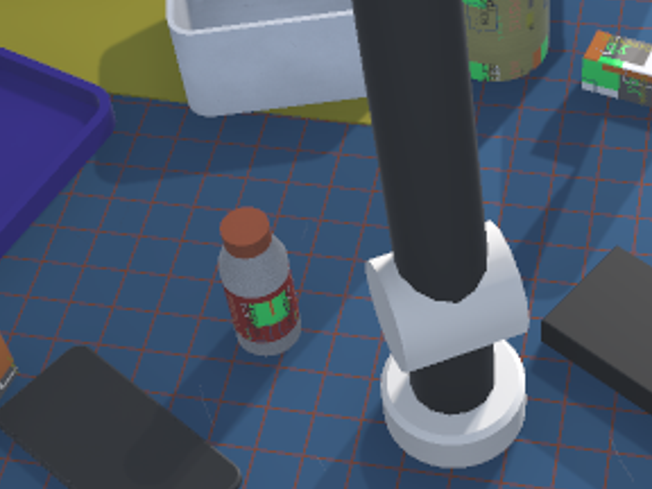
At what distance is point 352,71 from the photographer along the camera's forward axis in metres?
1.091

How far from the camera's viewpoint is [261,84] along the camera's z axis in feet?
3.593

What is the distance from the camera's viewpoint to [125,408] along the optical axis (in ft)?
3.144

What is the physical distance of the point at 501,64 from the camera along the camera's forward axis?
1089 millimetres

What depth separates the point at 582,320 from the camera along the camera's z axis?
0.941m
